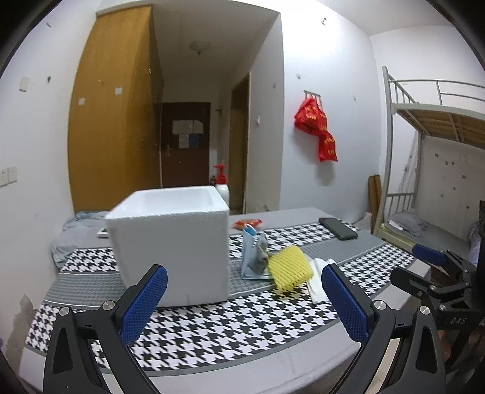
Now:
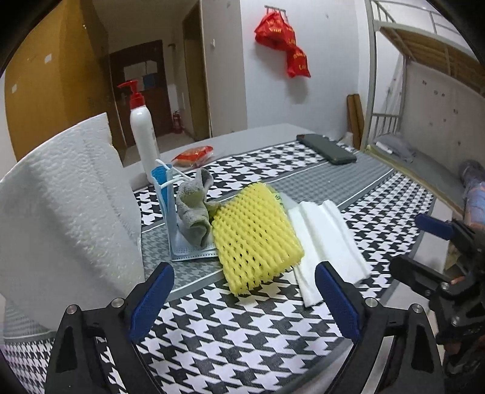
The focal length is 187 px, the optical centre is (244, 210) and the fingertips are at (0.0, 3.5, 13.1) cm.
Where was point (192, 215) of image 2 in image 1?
[263, 254]
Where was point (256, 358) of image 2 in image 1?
[287, 322]
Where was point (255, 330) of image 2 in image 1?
[287, 311]
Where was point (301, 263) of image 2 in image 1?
[312, 285]
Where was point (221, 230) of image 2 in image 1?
[274, 265]
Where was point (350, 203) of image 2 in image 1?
[345, 262]
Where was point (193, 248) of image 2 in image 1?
[255, 273]
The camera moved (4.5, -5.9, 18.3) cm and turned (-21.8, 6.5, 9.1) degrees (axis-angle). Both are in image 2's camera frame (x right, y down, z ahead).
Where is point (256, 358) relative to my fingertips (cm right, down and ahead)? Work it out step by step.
Same point in image 1: (287, 322)
Lens distortion: too large to triangulate
Depth by eye ≈ 11.3 cm
Right of the camera ≈ 1.0 cm
Down from the camera ≈ 11.6 cm
From the fingertips = (right, down, depth) − fingertips = (1.0, 11.6, 11.3) − (0.0, 3.5, 13.1) = (1.0, 8.1, -1.8) cm
Between the fingers? no
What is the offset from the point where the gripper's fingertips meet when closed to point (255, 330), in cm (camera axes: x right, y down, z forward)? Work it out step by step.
Same point in image 1: (287, 311)
Lens distortion: large, but it has little effect on this depth
Without the rotation = (287, 311) rotated by (21.8, -6.5, -9.1) degrees = (270, 225)
Parallax in y = 225 − 330 = -105 px
Pixels from centre = 225 − 210 = 15 px
Depth = (focal length × move down − pixels from centre × move ahead) / parallax = (187 × (-5.9) − 15 × 18.3) / (-105) = (-1103.3 − 274.5) / (-105) = -1377.8 / (-105) = 13.1 cm
Right of the camera ≈ 1.0 cm
Down from the camera ≈ 9.9 cm
From the fingertips = (right, down, depth) − fingertips = (1.0, 9.9, 13.1) − (0.0, 3.5, 13.1) = (1.0, 6.4, 0.0) cm
Between the fingers? no
